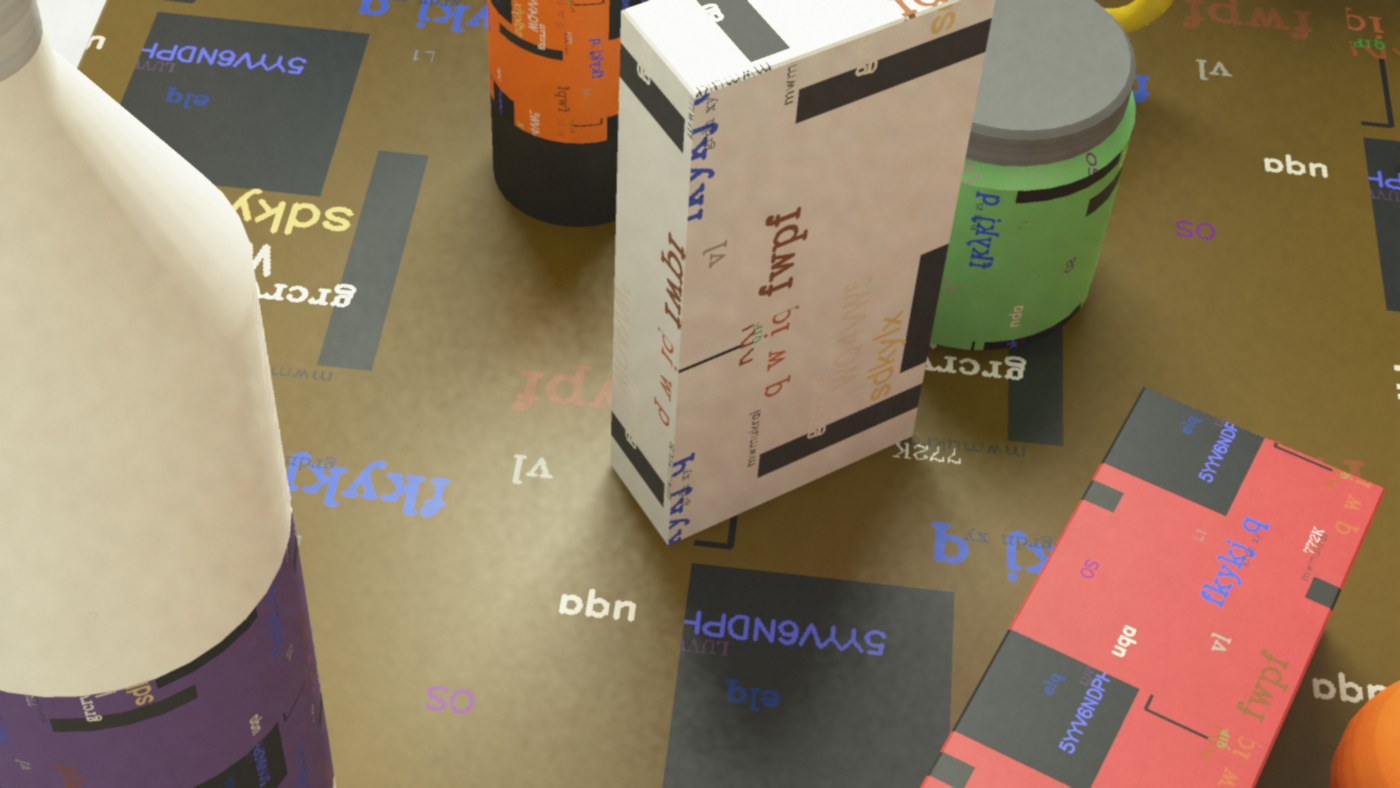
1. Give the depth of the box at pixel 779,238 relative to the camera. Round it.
approximately 60 centimeters
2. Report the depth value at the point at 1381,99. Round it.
approximately 83 centimeters
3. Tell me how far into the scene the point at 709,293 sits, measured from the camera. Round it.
approximately 60 centimeters
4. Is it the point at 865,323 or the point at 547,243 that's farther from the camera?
the point at 547,243
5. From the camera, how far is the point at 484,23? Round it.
approximately 83 centimeters
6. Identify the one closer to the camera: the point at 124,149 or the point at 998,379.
the point at 124,149
